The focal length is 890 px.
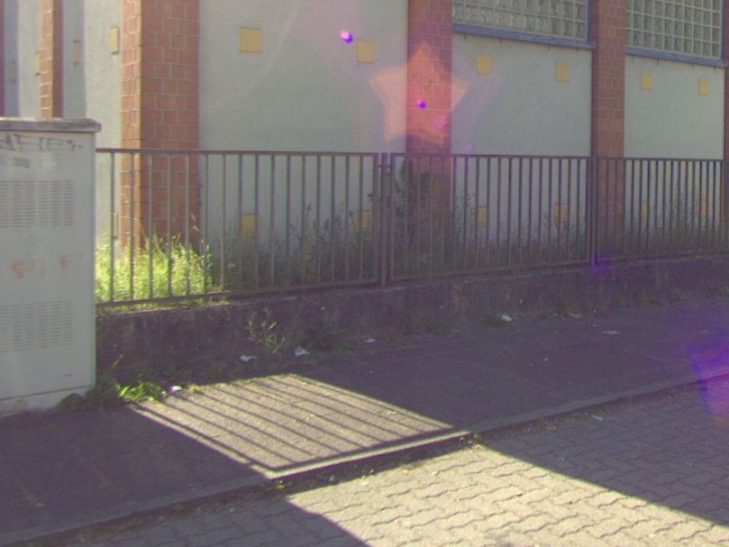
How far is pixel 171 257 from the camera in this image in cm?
653

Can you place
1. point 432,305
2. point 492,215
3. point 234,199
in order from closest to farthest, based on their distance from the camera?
point 432,305
point 234,199
point 492,215

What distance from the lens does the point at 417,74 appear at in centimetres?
906

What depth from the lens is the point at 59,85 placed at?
9948 millimetres

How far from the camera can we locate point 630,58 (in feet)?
35.7

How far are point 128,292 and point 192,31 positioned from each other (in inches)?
98.4

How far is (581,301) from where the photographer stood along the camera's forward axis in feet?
27.9

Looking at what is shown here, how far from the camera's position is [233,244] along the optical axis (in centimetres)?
729

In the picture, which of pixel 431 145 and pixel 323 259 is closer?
pixel 323 259

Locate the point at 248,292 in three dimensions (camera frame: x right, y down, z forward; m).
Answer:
(-0.84, 0.12, 6.87)

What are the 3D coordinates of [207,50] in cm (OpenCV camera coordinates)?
(-136, -189, 801)

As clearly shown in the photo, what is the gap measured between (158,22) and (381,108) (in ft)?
7.77

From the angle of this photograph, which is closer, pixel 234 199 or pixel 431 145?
pixel 234 199

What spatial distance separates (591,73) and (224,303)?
596 cm

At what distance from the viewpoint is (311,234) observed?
24.4 ft

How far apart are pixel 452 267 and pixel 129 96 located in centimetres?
310

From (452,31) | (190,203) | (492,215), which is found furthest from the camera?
(492,215)

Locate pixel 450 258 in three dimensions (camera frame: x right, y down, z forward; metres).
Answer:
(0.78, -0.13, 8.10)

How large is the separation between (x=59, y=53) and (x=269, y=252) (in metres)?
4.01

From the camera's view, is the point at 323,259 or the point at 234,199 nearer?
the point at 323,259

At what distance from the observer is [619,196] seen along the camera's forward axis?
1085 cm

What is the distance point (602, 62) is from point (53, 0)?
6.19 meters

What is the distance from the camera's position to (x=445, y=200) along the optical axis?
30.7 feet
